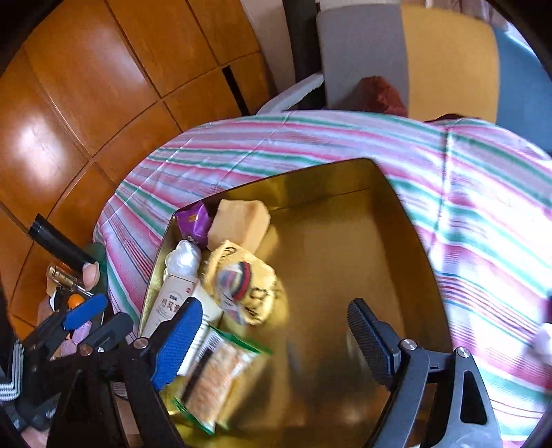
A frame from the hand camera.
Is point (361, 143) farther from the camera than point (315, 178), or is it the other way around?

Point (361, 143)

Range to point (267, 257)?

24.5cm

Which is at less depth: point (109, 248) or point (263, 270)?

Point (263, 270)

